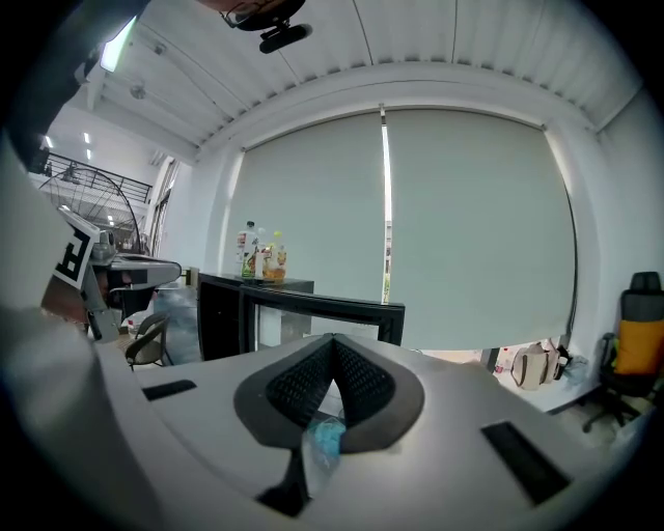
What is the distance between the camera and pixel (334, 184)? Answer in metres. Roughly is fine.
approximately 1.18 metres
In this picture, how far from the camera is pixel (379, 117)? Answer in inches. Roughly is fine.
approximately 43 inches
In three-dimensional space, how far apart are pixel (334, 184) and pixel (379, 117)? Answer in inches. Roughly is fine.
approximately 31 inches
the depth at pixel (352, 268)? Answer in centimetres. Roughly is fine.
approximately 109 centimetres
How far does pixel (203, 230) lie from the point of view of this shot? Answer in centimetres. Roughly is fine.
approximately 145 centimetres
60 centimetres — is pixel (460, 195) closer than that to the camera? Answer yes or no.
no
